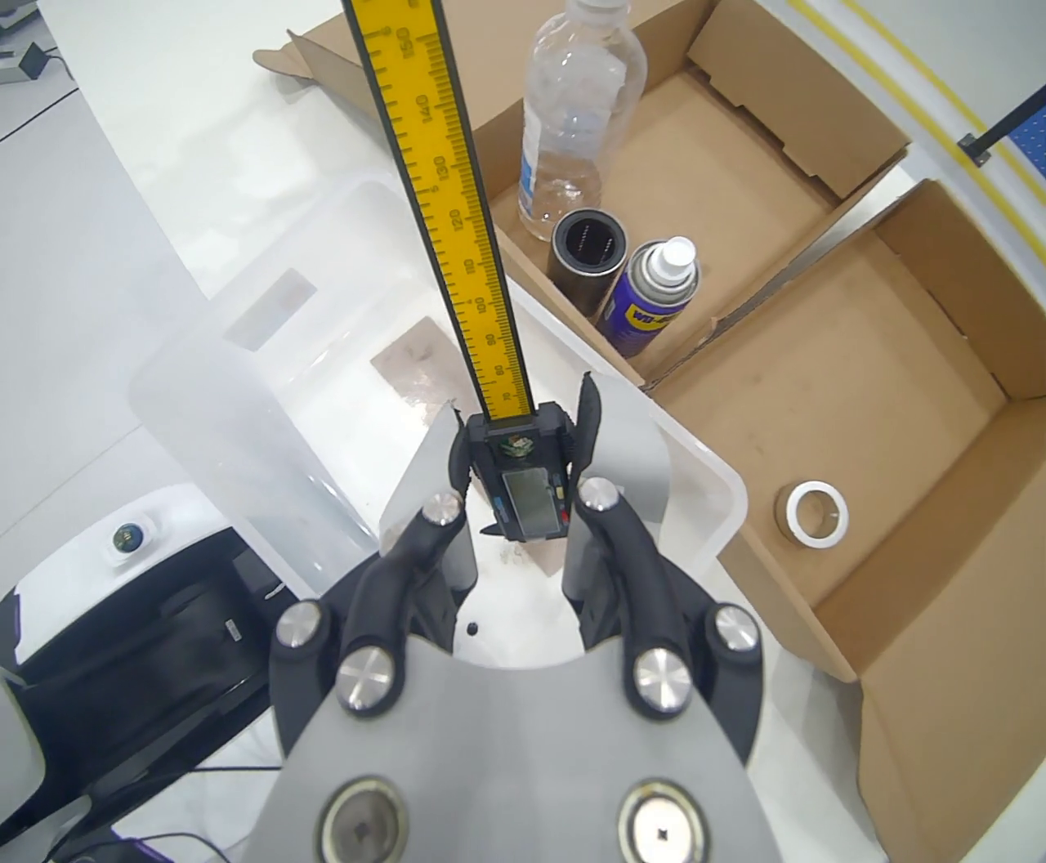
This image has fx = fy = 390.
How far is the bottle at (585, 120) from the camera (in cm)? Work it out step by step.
True size ≈ 6.0 cm
Endpoints: (524, 114), (627, 125)
Size in pixels = sqrt((627 - 524)^2 + (125 - 114)^2) = 104 px
Distance = focal length * true size / size in pixels = 390 * 6.0 / 104 = 22.5 cm
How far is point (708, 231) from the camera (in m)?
0.333
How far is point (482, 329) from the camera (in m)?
0.101
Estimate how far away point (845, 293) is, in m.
0.327
